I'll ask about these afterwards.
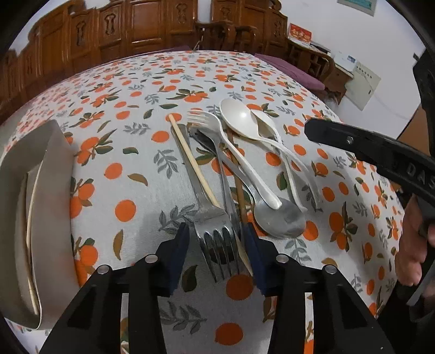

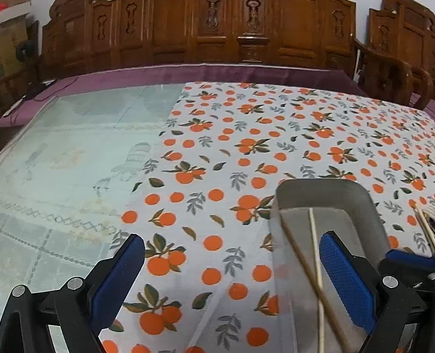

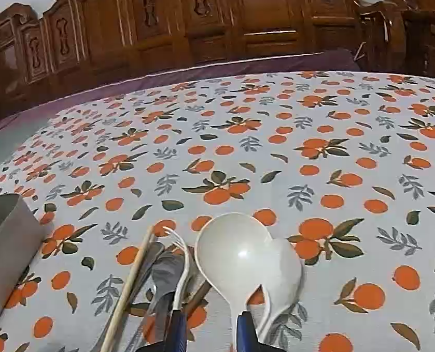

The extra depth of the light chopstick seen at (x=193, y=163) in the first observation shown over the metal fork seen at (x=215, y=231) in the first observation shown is 46 millimetres.
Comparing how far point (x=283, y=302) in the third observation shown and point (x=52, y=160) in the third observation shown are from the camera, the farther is point (x=52, y=160) in the third observation shown.
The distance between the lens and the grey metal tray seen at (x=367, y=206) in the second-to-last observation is 233 millimetres.
